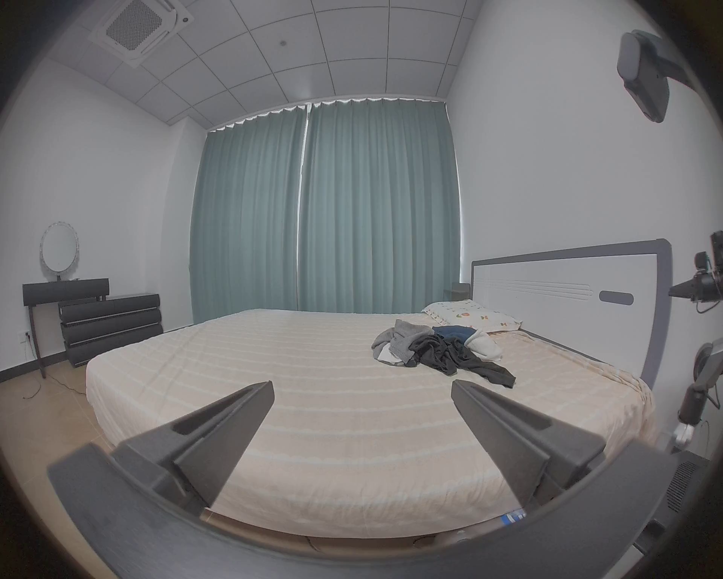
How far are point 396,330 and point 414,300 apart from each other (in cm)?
129.1

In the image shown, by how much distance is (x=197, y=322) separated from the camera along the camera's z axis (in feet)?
7.021

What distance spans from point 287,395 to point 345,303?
5.064 ft

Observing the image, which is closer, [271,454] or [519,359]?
[271,454]

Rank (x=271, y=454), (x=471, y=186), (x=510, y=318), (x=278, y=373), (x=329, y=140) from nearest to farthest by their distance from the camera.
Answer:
(x=271, y=454) → (x=278, y=373) → (x=510, y=318) → (x=471, y=186) → (x=329, y=140)

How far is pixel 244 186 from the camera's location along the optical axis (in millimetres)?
1978

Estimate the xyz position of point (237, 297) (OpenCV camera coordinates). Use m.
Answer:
(-1.465, 0.091, 2.082)

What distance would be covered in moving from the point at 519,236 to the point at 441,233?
995 mm

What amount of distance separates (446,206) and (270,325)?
1974 mm

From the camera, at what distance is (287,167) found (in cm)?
192.7

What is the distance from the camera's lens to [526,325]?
34.42 inches

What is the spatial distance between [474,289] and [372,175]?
4.943 feet

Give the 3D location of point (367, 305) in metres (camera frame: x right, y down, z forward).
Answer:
(0.068, 0.167, 1.990)

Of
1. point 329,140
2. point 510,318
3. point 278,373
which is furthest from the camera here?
point 329,140

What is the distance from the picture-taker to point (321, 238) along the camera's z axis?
1.970 m

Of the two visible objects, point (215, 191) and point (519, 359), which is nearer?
point (519, 359)

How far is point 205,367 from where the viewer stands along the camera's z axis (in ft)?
1.784

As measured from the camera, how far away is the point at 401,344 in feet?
2.226

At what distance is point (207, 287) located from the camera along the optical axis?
6.878 feet

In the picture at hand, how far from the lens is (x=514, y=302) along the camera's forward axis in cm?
98.9

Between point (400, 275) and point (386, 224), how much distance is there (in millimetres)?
537

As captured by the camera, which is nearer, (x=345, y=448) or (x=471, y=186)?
(x=345, y=448)

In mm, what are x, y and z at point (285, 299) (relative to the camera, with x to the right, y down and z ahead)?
(-820, 104, 2044)
